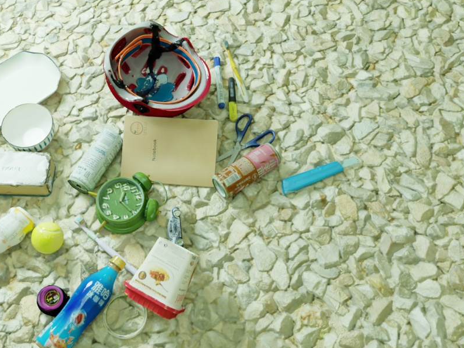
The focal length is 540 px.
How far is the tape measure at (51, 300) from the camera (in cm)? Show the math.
Edges: (60, 288), (41, 312)
Physical span ≈ 6.0 cm
Span in the image = √((60 − 41)² + (312 − 288)²) = 31 px
Depth = focal length × physical span ÷ span in the image = 540 × 6.0 ÷ 31 = 104.5 cm
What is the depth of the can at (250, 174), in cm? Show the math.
Edges: (216, 191), (276, 150)
Physical span ≈ 15.4 cm
Span in the image = √((276 − 216)² + (191 − 150)²) = 73 px
Depth = focal length × physical span ÷ span in the image = 540 × 15.4 ÷ 73 = 113.9 cm
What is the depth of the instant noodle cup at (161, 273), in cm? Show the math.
Edges: (181, 246), (147, 309)
Physical span ≈ 13.5 cm
Span in the image = √((181 − 147)² + (309 − 246)²) = 72 px
Depth = focal length × physical span ÷ span in the image = 540 × 13.5 ÷ 72 = 101.2 cm
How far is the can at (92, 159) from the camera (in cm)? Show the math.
Edges: (117, 128), (76, 189)
Physical span ≈ 16.1 cm
Span in the image = √((117 − 76)² + (189 − 128)²) = 73 px
Depth = focal length × physical span ÷ span in the image = 540 × 16.1 ÷ 73 = 119.1 cm
